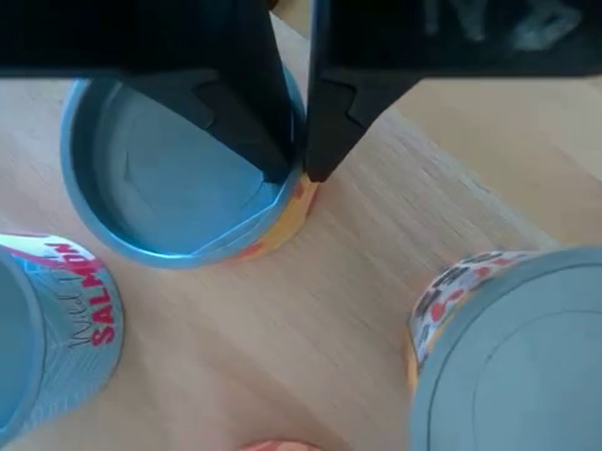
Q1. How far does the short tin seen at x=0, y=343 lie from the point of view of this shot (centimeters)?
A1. That's 12.0 cm.

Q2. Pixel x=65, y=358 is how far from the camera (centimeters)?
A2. It's 11.8 cm away.

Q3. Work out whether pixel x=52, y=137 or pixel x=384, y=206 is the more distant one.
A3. Pixel x=52, y=137 is the farther one.

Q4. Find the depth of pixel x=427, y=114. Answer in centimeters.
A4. Pixel x=427, y=114 sits about 27.0 cm away.

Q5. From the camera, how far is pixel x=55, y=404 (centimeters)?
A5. Estimated at 12.1 cm.

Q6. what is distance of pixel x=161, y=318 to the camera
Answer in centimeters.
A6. 14.0 cm or so.

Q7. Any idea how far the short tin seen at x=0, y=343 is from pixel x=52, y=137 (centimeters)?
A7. Approximately 7.2 cm.

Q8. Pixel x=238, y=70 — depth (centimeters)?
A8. The depth is 7.0 cm.

